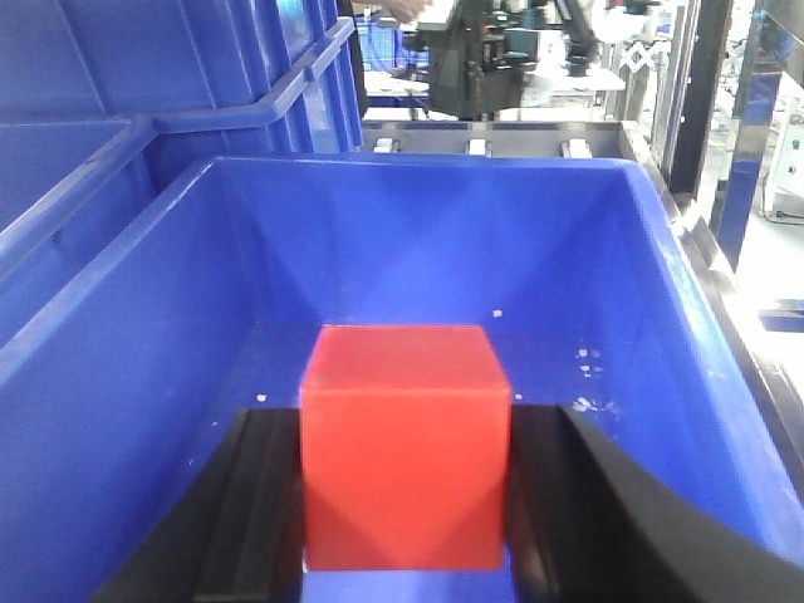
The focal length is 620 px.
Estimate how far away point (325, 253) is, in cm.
54.1
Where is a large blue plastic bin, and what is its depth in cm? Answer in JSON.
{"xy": [191, 323], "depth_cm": 46.9}
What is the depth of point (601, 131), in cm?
93.9
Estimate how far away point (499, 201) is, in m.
0.49
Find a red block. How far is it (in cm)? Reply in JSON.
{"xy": [406, 405], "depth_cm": 10.3}
